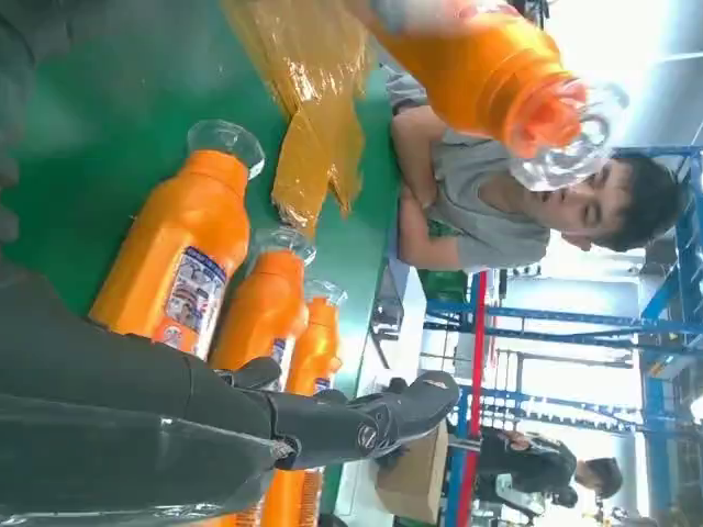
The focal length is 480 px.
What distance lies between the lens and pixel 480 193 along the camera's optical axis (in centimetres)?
94.6

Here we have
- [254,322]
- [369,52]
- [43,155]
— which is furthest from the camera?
[369,52]

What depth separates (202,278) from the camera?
0.31m

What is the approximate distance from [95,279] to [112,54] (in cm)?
14.6

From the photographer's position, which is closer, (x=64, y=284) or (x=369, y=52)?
(x=64, y=284)

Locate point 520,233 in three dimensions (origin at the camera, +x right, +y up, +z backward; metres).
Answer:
(0.339, 0.061, -0.964)

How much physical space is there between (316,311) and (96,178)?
11.69 inches

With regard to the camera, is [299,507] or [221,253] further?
[299,507]

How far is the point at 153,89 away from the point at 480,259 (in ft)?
2.66

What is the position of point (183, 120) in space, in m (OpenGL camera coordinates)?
(-0.133, 0.114, -0.374)

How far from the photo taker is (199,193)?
0.32m

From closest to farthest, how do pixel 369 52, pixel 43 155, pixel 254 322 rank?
pixel 43 155, pixel 254 322, pixel 369 52

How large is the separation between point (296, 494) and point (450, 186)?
2.200 ft

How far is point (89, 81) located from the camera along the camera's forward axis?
28.6 cm

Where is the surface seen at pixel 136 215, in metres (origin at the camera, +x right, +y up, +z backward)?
(-0.151, 0.034, -0.329)

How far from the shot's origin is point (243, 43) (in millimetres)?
446

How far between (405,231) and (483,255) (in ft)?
0.57

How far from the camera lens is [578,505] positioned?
3219mm

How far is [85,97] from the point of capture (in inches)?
11.16

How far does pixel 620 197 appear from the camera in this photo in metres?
0.76

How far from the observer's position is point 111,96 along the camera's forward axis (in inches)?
11.91

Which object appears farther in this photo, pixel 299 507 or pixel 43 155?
pixel 299 507

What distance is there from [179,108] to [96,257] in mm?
139
